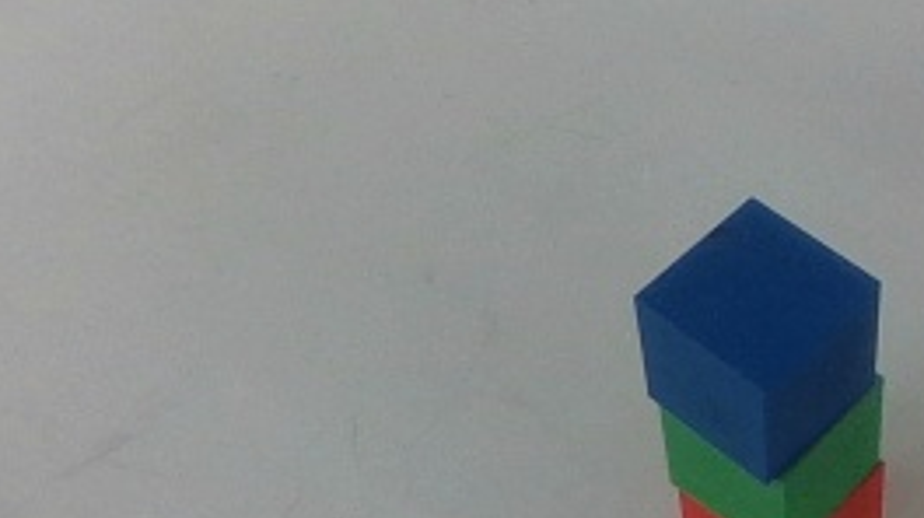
**How wide must the gripper open to fit around the blue cube at pixel 761,313?
1: 0.15 metres
2: 0.07 metres
3: 0.03 metres**
2: 0.07 metres

